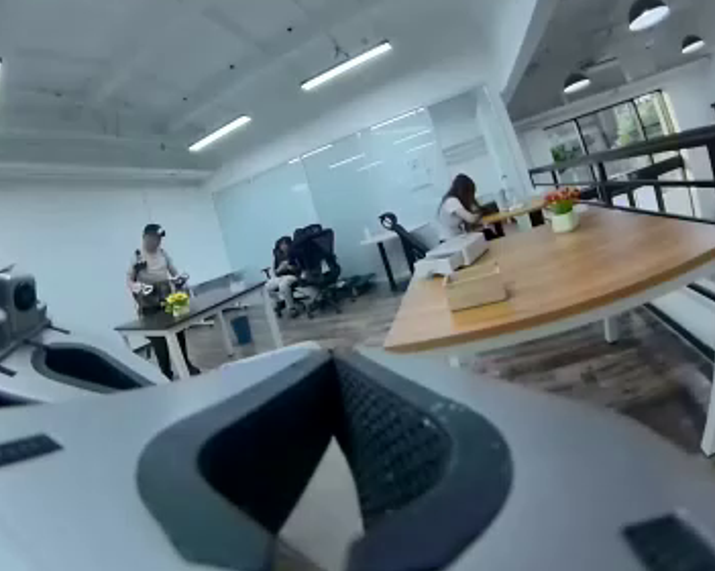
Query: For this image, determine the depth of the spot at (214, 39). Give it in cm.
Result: 273.3 cm
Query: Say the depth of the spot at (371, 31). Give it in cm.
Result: 336.1 cm
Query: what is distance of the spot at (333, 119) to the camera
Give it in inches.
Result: 169.2 in
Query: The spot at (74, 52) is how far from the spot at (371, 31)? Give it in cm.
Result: 395.9 cm
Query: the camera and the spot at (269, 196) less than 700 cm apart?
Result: yes
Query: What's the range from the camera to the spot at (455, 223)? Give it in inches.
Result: 104.6 in
